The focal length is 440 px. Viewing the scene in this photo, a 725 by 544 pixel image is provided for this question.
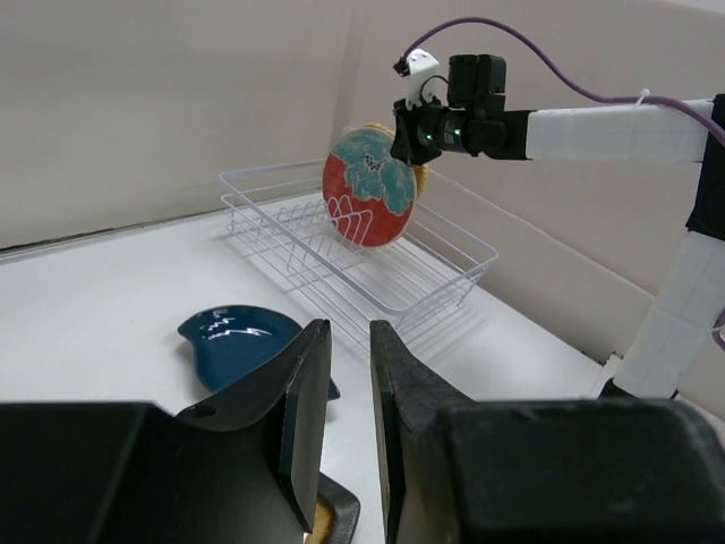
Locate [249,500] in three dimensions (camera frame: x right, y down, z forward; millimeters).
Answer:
(-16, 30, 60)

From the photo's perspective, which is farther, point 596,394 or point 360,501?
point 596,394

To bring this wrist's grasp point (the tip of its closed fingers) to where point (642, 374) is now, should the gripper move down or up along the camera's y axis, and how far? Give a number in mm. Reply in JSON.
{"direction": "down", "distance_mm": 89}

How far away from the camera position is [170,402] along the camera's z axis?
0.497 meters

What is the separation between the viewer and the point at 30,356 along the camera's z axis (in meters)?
0.497

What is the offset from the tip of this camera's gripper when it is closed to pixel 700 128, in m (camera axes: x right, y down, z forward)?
(0.309, -0.152, 0.248)

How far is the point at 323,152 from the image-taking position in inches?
41.49

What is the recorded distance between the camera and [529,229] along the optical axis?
839 mm

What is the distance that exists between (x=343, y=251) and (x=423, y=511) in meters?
0.815

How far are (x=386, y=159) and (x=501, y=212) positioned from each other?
0.251 metres

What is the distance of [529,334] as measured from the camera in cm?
79.5

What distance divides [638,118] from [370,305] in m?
0.451

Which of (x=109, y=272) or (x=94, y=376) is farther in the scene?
(x=109, y=272)

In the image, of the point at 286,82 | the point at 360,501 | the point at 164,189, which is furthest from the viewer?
the point at 286,82

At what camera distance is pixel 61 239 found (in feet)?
2.247

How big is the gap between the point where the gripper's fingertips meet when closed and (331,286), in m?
0.600

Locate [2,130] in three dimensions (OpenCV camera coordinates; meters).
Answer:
(-0.465, -0.189, 0.562)

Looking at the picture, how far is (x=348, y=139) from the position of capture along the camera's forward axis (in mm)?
837

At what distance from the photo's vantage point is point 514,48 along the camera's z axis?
2.470 feet

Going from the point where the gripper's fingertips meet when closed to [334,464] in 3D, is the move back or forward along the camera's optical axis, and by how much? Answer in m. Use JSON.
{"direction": "forward", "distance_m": 0.340}

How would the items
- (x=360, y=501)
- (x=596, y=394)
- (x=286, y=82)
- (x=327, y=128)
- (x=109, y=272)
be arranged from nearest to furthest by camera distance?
1. (x=360, y=501)
2. (x=109, y=272)
3. (x=596, y=394)
4. (x=286, y=82)
5. (x=327, y=128)

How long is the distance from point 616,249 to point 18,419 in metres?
0.856

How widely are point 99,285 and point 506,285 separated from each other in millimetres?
719

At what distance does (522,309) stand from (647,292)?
8.77 inches

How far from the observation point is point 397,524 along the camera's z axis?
7.4 cm

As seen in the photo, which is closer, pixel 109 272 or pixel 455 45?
pixel 109 272

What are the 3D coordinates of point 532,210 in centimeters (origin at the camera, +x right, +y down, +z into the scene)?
(31.2, -12.7, 82.5)
